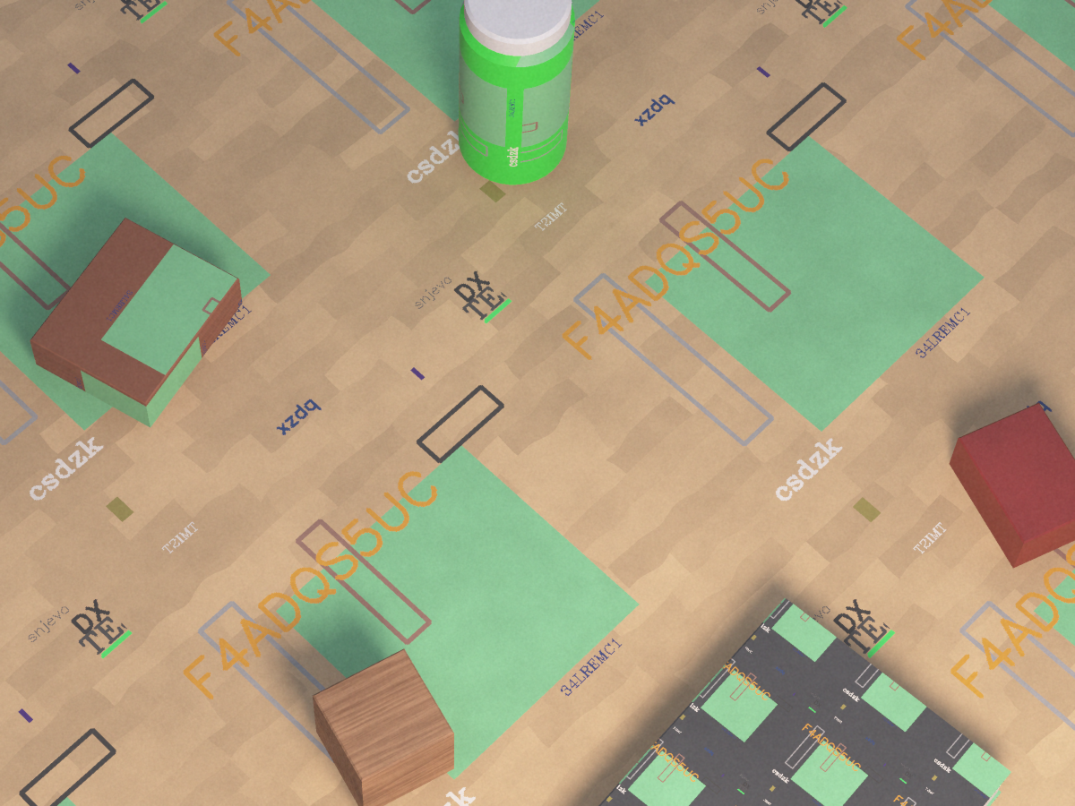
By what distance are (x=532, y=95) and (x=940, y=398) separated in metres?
0.283

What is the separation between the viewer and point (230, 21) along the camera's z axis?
171.3 cm

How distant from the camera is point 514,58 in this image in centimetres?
155.1

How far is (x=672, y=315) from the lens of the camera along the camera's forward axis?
1.628 meters

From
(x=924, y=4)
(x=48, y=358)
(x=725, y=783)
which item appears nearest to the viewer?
(x=725, y=783)

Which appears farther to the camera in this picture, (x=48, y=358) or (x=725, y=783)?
(x=48, y=358)

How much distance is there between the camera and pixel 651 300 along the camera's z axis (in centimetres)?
163.3

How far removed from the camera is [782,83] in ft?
5.590

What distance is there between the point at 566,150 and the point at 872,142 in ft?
0.588

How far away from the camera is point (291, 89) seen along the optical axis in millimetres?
1692

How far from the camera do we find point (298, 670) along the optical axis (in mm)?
1522

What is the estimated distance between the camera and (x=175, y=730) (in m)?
1.505

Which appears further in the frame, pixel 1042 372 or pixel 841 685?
pixel 1042 372

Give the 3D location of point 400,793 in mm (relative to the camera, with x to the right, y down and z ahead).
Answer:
(-70, 201, 1485)

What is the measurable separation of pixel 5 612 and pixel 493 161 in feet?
1.227

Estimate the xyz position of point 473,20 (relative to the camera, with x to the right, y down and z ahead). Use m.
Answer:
(-0.034, -0.205, 1.543)

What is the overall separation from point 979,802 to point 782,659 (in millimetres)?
124
